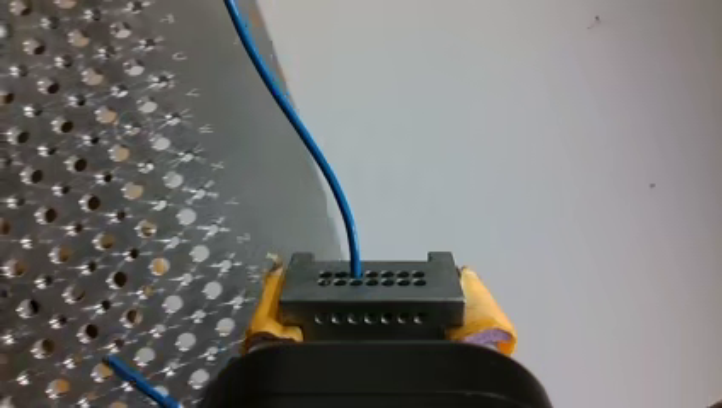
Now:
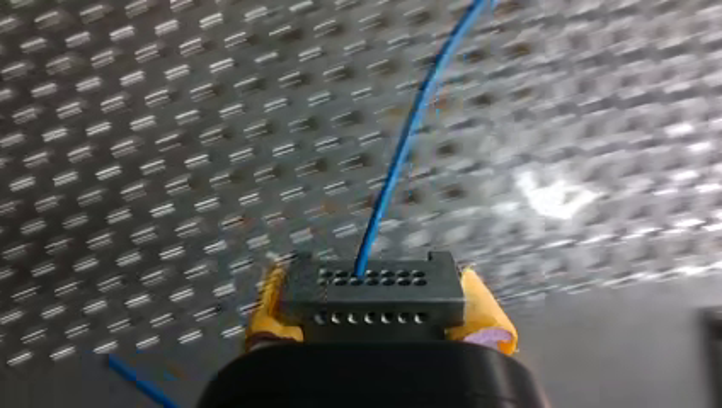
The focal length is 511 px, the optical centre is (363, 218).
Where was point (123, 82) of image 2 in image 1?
out of view
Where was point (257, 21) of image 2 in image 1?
out of view
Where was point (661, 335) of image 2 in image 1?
out of view
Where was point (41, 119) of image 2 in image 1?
out of view
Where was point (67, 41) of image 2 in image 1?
out of view
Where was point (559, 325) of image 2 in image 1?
out of view
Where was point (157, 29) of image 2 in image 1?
out of view
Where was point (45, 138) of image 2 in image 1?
out of view
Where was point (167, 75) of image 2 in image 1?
out of view
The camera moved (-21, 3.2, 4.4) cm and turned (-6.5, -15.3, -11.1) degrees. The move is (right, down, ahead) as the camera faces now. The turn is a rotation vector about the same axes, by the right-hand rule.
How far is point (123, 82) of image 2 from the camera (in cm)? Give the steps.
Same point in image 1: out of view, so can't triangulate
Depth: about 22.8 cm
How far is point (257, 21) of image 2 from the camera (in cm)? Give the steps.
Same point in image 1: out of view, so can't triangulate
Depth: about 22.6 cm
